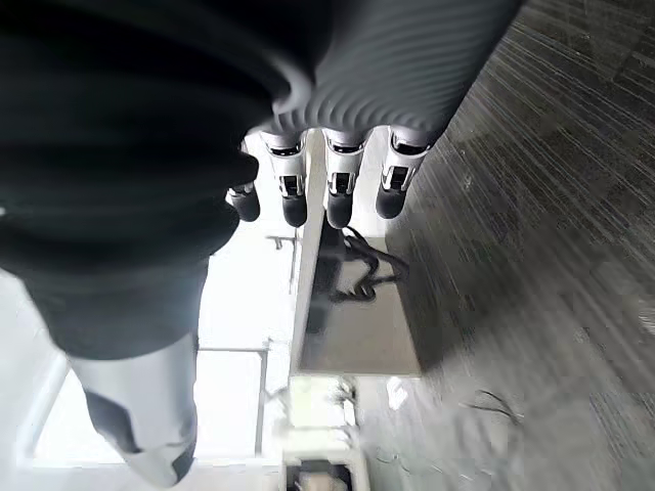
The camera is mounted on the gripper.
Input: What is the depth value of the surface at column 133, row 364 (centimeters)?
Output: roughly 7.4 centimeters
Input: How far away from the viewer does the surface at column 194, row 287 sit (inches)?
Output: roughly 2.9 inches
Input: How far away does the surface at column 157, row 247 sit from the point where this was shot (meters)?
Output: roughly 0.061 meters
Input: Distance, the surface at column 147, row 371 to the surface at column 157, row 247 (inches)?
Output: roughly 1.4 inches
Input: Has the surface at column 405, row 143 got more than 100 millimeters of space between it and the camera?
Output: yes
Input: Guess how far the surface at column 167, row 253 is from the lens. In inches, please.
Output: roughly 2.4 inches
